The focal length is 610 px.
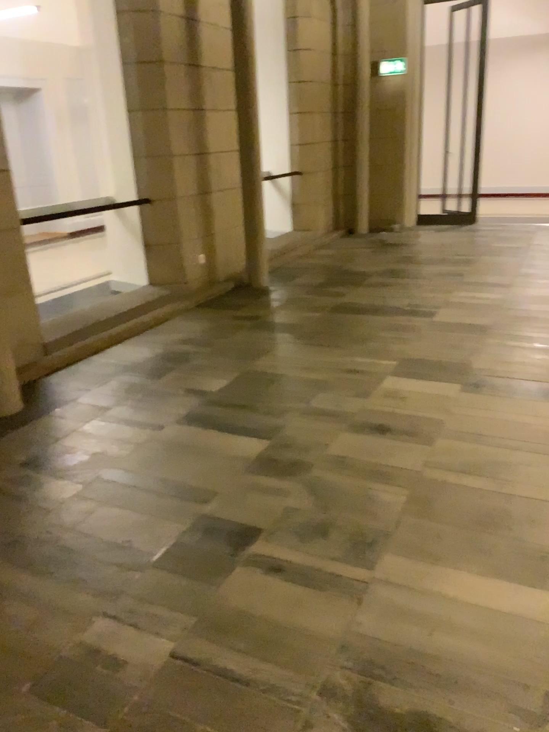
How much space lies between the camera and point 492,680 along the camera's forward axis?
1.68m

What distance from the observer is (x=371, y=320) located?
489 cm

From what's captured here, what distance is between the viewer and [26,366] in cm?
414

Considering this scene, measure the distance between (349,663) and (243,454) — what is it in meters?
1.32

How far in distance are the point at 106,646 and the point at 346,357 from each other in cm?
265

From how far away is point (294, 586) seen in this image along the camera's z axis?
6.81 ft

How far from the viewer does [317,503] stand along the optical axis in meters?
2.54

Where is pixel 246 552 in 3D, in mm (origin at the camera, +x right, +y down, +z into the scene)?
(-101, 717, 2262)

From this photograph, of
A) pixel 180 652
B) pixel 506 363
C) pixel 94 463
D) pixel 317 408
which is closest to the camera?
pixel 180 652

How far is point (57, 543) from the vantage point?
7.68 feet

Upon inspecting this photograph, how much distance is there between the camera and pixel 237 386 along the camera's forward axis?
376 centimetres

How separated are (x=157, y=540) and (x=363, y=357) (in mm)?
2190

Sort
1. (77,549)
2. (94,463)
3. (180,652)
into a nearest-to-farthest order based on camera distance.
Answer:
(180,652)
(77,549)
(94,463)

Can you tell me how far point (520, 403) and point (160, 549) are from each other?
7.00 feet

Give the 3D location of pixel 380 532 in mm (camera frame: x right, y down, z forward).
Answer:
(409, 664, 2334)

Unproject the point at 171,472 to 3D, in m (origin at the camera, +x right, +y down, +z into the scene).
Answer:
(-0.47, 0.53, 2.83)

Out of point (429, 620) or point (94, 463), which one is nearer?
point (429, 620)

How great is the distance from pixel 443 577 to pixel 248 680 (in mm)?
754

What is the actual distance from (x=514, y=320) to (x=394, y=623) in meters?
3.41

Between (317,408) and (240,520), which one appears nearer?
(240,520)

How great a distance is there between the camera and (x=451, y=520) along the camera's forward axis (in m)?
2.38

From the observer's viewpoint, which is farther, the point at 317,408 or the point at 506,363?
the point at 506,363

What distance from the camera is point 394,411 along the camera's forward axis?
3326mm
